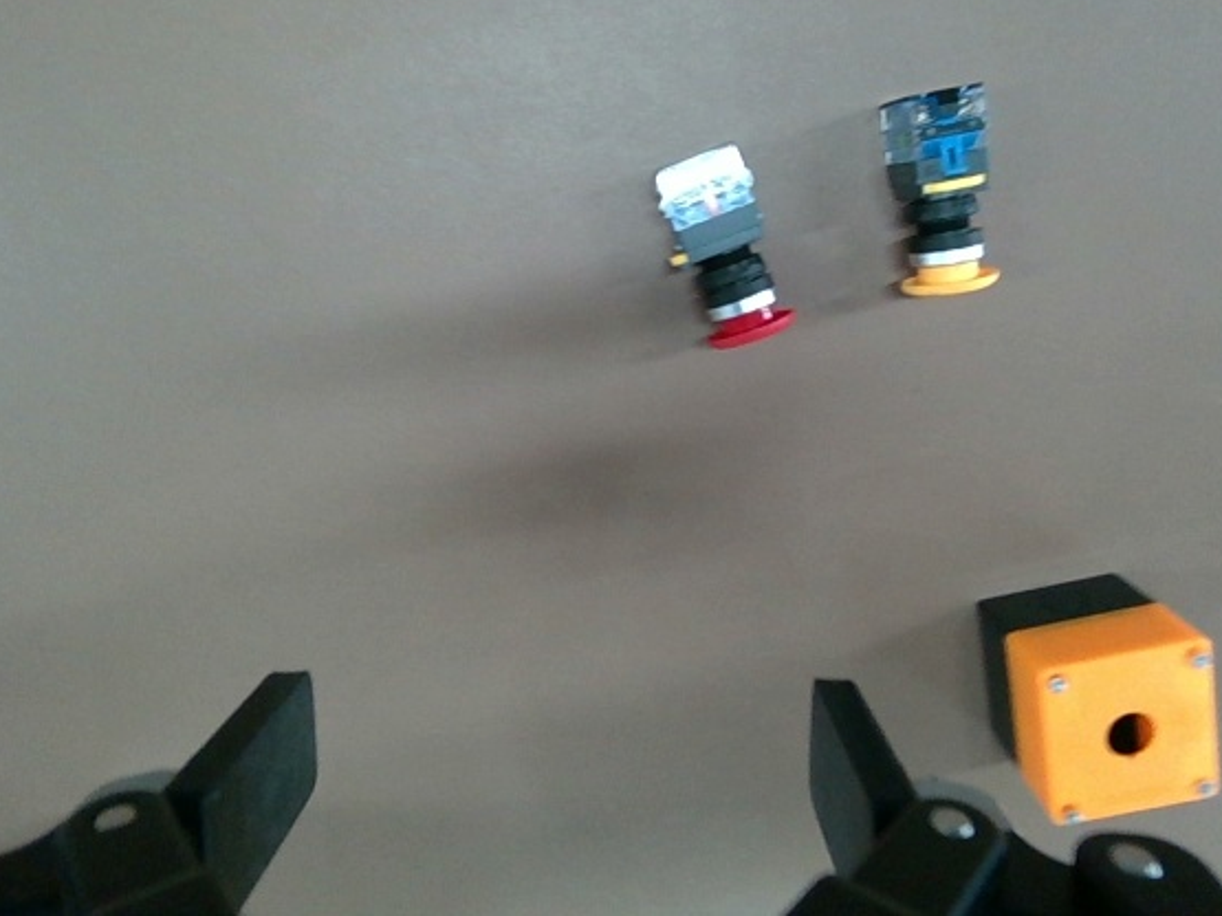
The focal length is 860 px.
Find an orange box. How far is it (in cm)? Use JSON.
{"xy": [1106, 707], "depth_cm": 35.5}
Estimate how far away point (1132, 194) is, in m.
0.366
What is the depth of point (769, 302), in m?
0.346
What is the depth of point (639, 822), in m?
0.435
